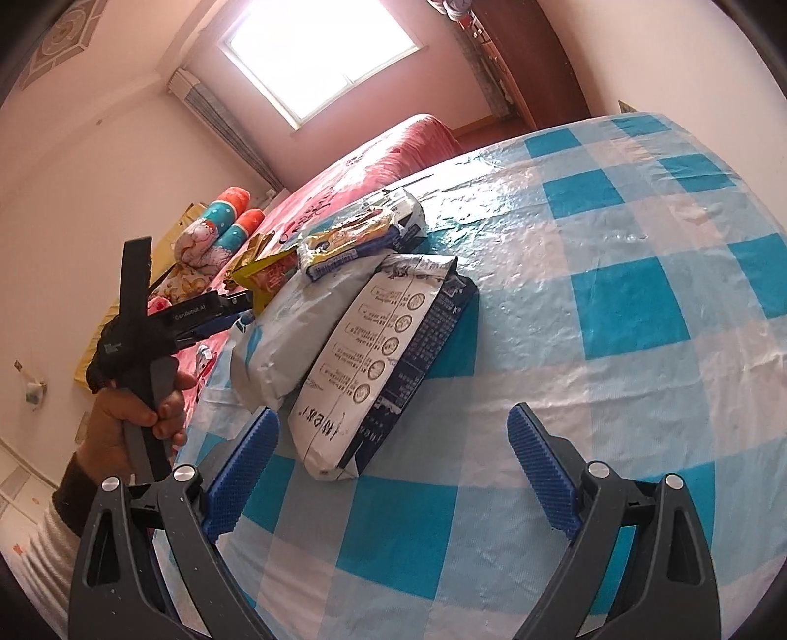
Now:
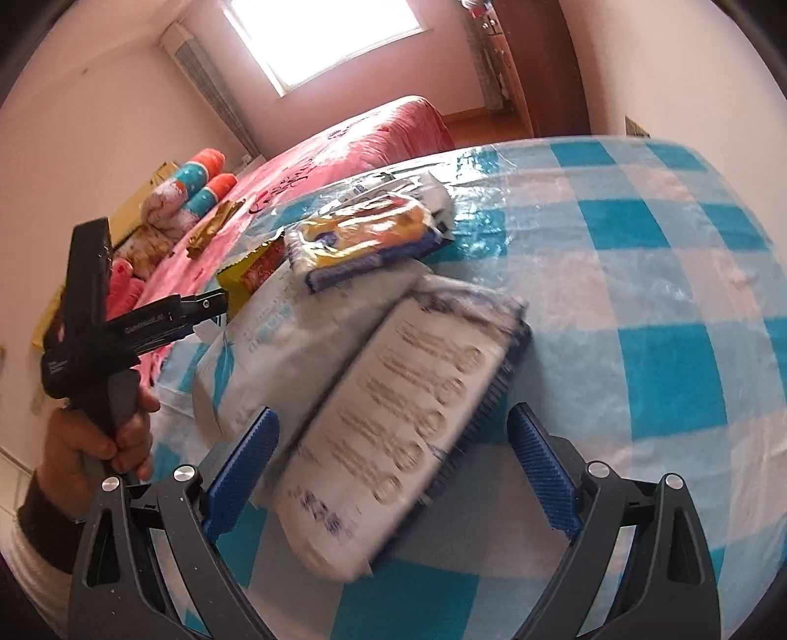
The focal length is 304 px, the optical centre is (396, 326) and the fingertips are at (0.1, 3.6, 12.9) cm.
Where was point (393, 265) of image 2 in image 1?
[370, 254]
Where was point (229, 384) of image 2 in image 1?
[258, 346]
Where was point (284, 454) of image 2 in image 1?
[296, 388]
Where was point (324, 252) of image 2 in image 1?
[319, 253]
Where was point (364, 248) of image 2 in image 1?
[345, 246]
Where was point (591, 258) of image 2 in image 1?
[550, 225]
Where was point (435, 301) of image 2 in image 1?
[396, 270]
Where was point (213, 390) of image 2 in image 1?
[246, 355]
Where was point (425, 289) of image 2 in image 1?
[389, 263]
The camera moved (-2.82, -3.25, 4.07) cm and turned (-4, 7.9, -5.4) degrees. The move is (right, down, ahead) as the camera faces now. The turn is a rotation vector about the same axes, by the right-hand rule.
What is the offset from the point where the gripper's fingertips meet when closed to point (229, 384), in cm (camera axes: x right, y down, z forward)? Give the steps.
In image 1: (258, 346)
Lens distortion: too large to triangulate
Depth ≈ 12.6 cm
Right of the camera ≈ -7.8 cm
Down from the camera ≈ 2.8 cm
From the fingertips = (right, down, depth) - fingertips = (-7.8, 2.8, 12.6) - (0.1, 3.6, 12.9) = (-7.9, -0.8, -0.3) cm
Between the fingers? no
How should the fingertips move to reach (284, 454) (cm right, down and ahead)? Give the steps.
In image 1: (296, 388)
Lens distortion: too large to triangulate
Depth ≈ 12.1 cm
Right of the camera ≈ -5.0 cm
Down from the camera ≈ 5.8 cm
From the fingertips = (right, down, depth) - fingertips = (-5.0, 5.8, 12.1) - (0.1, 3.6, 12.9) = (-5.1, 2.2, -0.8) cm
Between the fingers? no
